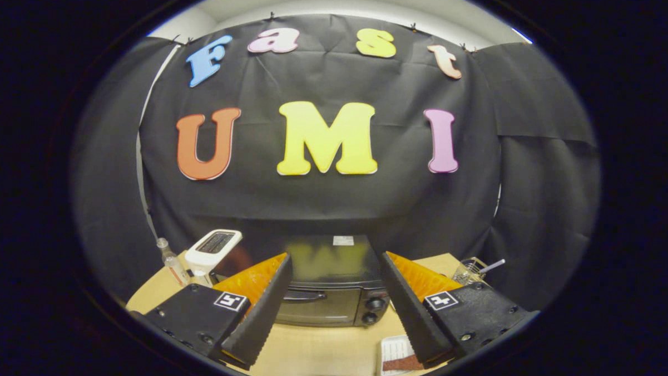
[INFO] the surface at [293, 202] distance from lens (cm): 61
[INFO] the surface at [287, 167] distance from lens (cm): 60
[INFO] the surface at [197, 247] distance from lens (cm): 36
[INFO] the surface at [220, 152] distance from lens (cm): 56
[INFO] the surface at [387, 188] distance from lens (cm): 62
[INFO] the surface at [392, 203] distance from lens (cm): 63
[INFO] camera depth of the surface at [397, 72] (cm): 57
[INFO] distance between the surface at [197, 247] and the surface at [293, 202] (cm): 37
